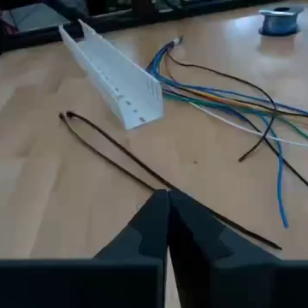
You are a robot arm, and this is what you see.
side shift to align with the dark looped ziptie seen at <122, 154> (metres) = left 0.031
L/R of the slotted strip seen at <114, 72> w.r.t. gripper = left
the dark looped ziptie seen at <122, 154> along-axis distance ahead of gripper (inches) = 7.3
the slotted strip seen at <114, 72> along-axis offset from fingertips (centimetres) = 38.5
